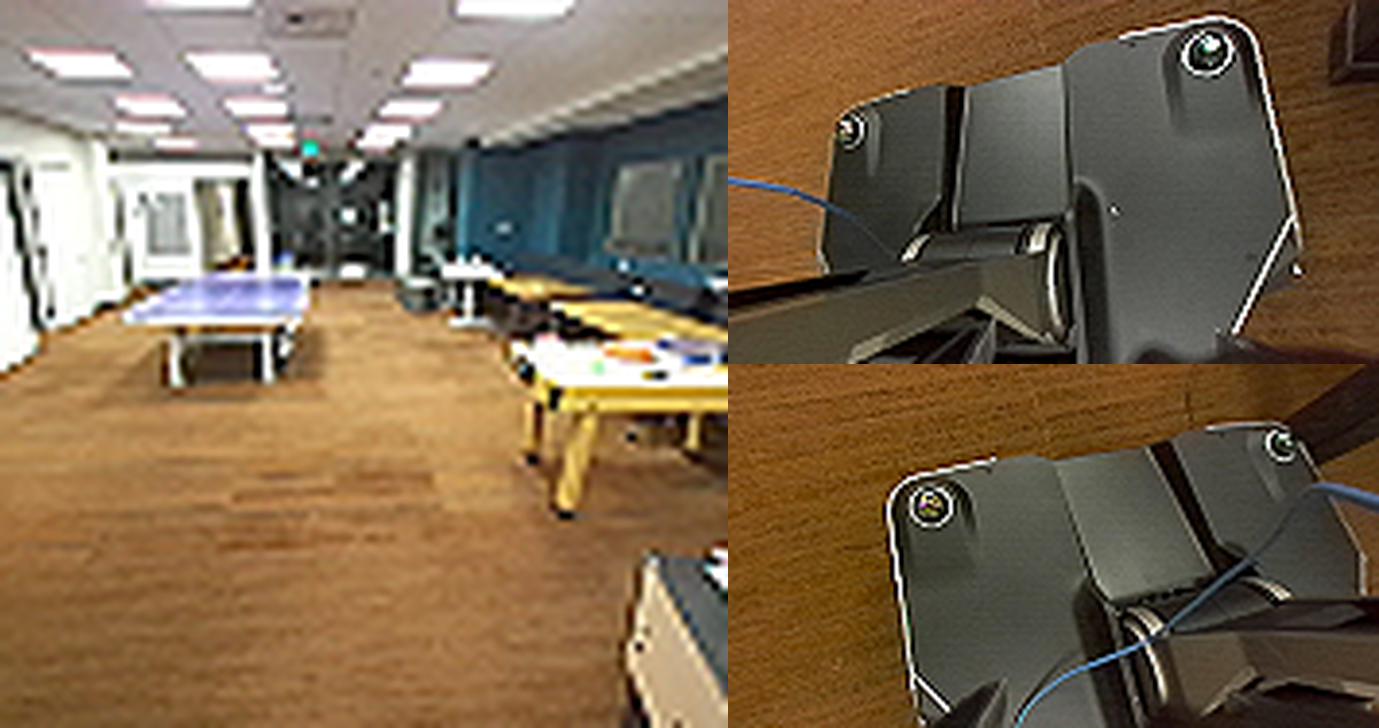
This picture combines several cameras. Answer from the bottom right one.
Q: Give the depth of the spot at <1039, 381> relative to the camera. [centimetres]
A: Approximately 81.3 centimetres
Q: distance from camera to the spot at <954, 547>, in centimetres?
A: Approximately 44.0 centimetres
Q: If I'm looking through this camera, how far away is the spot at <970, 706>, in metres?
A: Approximately 0.104 metres
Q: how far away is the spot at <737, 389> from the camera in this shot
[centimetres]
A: Approximately 69.3 centimetres
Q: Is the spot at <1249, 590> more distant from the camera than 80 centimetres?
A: No
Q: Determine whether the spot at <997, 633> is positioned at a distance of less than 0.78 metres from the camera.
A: Yes
